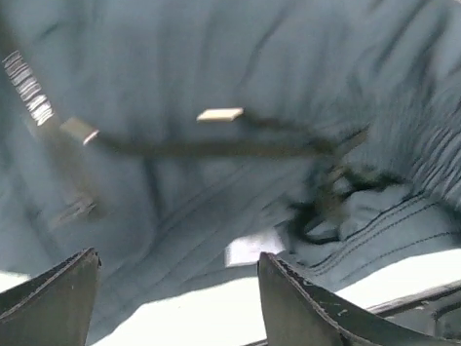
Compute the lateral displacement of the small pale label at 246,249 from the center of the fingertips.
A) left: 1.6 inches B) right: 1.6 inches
B
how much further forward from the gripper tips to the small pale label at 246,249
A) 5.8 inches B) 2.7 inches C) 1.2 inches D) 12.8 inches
B
